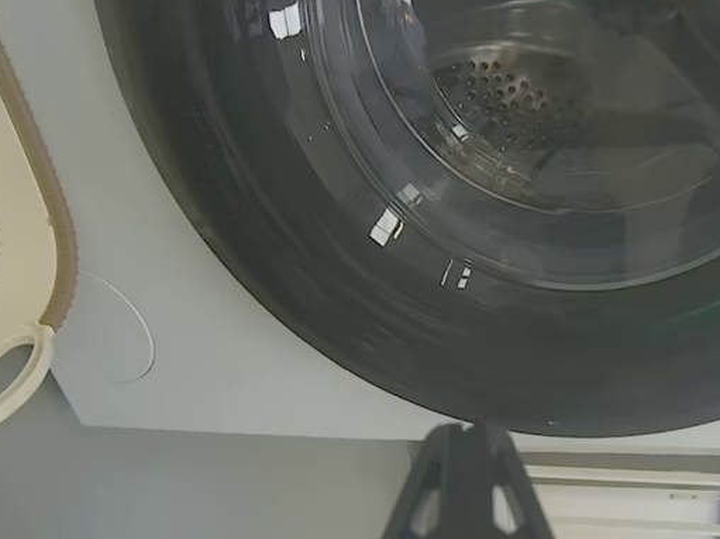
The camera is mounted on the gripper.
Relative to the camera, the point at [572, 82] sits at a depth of 0.379 metres.
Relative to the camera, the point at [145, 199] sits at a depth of 0.461 metres.
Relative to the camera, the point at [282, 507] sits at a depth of 0.958 metres.
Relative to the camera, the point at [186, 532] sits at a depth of 0.764 metres.
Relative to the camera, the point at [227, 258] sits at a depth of 0.410 metres.
